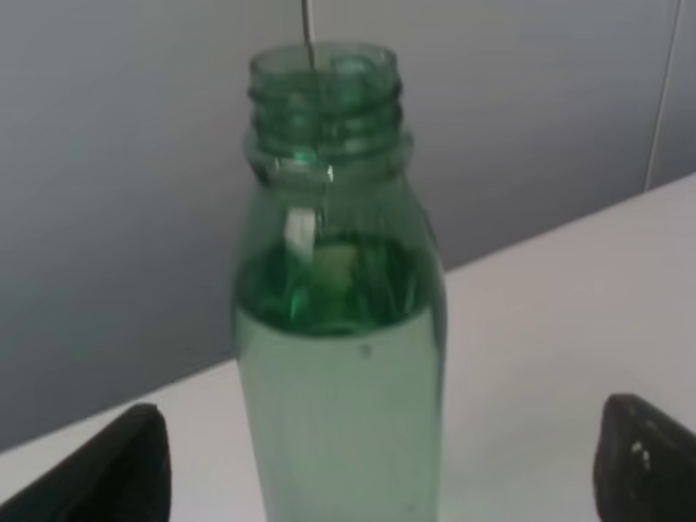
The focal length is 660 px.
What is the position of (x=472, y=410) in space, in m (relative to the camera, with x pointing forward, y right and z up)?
(0.328, 0.059, -0.072)

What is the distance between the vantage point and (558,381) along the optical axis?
350 mm

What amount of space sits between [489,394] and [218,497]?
5.63 inches

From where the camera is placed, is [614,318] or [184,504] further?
[614,318]

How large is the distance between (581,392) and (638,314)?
0.297 ft

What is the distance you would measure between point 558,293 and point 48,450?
0.30m

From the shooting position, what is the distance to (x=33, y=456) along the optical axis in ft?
0.99

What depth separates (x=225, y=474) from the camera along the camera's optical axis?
29.2 centimetres

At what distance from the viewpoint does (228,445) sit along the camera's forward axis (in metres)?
0.31

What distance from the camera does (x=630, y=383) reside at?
35.1 cm

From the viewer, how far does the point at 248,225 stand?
47.3cm

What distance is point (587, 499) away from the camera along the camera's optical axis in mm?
283

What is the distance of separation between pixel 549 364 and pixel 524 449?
6.9cm

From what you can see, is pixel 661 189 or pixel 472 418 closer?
pixel 472 418

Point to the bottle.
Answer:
(340, 359)

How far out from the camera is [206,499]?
280 mm

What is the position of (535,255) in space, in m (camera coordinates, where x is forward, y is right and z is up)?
(0.465, 0.128, 0.007)
